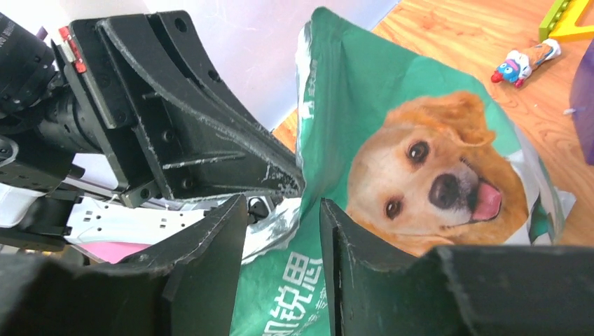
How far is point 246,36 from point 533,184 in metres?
0.57

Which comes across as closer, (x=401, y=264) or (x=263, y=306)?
(x=401, y=264)

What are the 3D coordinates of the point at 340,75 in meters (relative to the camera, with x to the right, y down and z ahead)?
(0.024, -0.047, 0.157)

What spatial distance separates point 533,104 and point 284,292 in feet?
1.39

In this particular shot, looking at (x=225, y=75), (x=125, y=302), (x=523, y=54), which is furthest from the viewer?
(x=225, y=75)

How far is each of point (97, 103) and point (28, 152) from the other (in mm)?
121

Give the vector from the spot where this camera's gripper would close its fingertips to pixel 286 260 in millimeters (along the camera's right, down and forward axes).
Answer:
(2, 38, 28)

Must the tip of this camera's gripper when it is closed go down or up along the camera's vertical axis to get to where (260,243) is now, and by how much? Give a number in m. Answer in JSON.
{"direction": "down", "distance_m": 0.023}

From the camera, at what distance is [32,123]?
20.7 centimetres

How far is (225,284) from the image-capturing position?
0.10m

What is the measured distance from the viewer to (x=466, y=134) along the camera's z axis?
0.18m

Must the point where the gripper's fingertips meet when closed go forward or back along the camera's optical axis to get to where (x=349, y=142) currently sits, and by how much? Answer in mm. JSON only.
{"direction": "forward", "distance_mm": 33}

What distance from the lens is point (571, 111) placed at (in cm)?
35.2

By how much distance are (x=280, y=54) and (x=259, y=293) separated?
23.33 inches

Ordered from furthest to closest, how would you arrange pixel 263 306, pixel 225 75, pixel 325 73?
pixel 225 75 → pixel 263 306 → pixel 325 73

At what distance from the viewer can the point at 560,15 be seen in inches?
15.77

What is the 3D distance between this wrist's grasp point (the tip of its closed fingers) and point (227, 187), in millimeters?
41

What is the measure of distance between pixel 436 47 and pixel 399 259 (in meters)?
0.56

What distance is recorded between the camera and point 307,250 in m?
0.18

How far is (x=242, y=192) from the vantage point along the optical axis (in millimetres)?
168

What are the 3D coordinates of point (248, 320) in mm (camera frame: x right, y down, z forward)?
(-27, 91, 177)

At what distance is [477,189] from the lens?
0.625 feet

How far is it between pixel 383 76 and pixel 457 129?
58mm

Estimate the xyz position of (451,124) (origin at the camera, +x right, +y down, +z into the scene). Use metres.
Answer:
(0.095, -0.025, 0.180)

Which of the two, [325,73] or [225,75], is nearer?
[325,73]

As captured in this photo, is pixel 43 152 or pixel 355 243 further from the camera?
pixel 43 152

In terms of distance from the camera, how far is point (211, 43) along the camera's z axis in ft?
2.00
